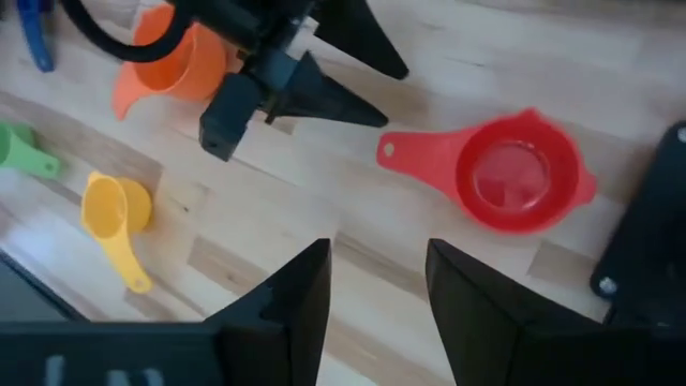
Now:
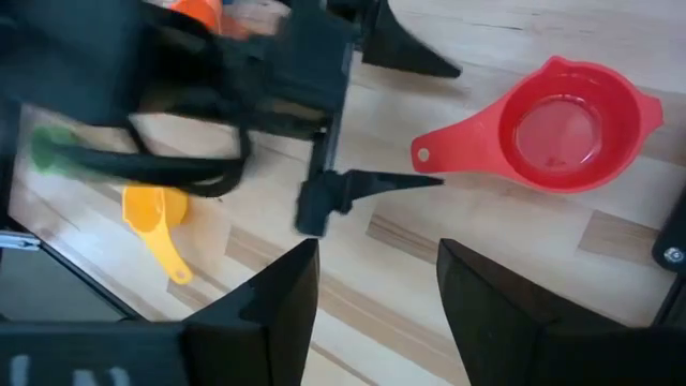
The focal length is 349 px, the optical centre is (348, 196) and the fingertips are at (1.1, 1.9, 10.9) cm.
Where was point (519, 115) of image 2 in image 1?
[480, 148]
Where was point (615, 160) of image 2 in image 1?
[555, 211]
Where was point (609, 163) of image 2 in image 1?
[549, 213]
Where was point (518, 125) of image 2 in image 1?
[477, 157]
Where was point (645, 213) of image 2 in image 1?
[587, 245]
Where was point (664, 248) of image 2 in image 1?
[599, 278]
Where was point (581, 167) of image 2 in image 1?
[526, 211]
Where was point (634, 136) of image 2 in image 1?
[571, 193]
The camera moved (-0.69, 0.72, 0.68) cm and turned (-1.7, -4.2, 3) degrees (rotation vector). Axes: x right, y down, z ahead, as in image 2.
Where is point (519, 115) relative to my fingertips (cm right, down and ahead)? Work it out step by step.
Match in image 1: (480, 148)
Lens distortion: small, but there's too little parallax to triangulate reliably
Estimated depth: about 24.4 cm
Right of the camera = (x - centre x) * depth / focal length = (519 - 348) * 24.4 / 349 = 12.0 cm
Down from the camera = (y - centre y) * depth / focal length = (115 - 196) * 24.4 / 349 = -5.7 cm
Offset = (right, down, depth) - fingertips = (12.0, -5.7, 24.4) - (1.1, 1.9, 10.9) = (10.9, -7.6, 13.5) cm
Would closing now pinch that exact spot? no
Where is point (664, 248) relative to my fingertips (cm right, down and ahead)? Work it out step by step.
Match in image 1: (599, 278)
Lens distortion: small
Corrected for the turn = (599, 278) rotated by (1.7, 4.2, -3) degrees = (642, 257)
Shift in x = 642 - 664 = -22 px
Pixels from centre = 642 - 348 = 294 px
Depth = (focal length * move right - pixels from centre * move ahead) / shift = (349 * (-0.69) - 294 * 0.68) / (-22) = (-240.81 - 199.92) / (-22) = -440.73 / (-22) = 20.0 cm
Right of the camera: about 18.3 cm
Down from the camera: about 3.0 cm
Offset = (right, down, depth) - fingertips = (18.3, 3.0, 20.0) - (1.1, 1.9, 10.9) = (17.2, 1.1, 9.1) cm
Would closing now pinch that exact spot? no
